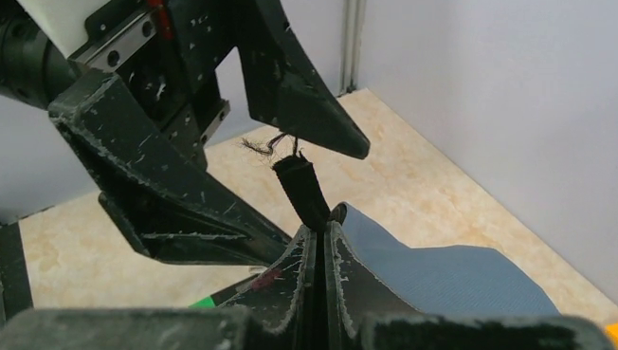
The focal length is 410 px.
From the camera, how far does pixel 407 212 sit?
68.5 cm

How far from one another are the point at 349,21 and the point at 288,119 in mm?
671

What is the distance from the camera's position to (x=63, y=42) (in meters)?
0.143

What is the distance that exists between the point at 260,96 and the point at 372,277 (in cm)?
15.9

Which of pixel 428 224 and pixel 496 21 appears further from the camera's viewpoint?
pixel 428 224

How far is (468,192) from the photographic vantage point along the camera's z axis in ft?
2.340

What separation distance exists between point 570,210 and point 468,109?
224 millimetres

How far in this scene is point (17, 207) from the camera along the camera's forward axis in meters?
0.739

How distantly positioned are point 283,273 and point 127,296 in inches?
22.65

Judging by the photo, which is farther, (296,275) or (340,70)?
(340,70)

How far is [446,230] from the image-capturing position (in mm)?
660

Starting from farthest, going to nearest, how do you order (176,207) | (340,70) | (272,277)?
1. (340,70)
2. (176,207)
3. (272,277)

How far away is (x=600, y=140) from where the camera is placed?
0.504 m

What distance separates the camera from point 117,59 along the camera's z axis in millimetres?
153

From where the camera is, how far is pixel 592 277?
1.924ft

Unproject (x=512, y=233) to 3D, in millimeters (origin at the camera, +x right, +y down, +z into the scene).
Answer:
(335, 97, 652)

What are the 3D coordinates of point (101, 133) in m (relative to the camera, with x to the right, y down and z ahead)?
(-0.064, -0.013, 0.131)
